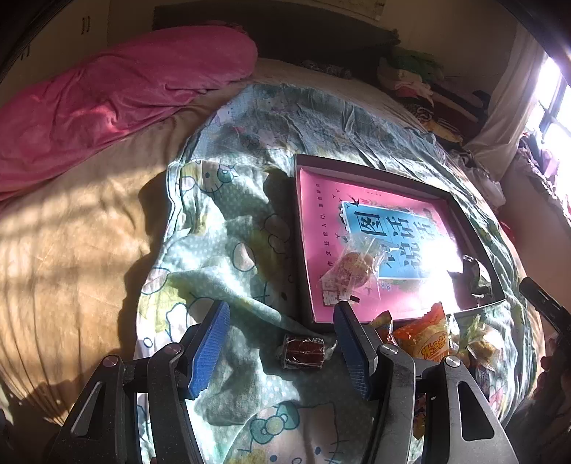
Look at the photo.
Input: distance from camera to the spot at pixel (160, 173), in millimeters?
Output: 269 millimeters
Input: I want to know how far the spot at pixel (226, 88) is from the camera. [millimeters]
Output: 627 millimeters
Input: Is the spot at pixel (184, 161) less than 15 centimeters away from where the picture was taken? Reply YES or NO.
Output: NO
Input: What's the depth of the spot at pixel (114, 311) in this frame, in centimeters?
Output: 15 centimeters
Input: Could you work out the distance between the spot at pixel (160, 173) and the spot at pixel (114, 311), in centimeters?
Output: 19 centimeters
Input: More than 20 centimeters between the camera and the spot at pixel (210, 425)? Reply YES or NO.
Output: NO
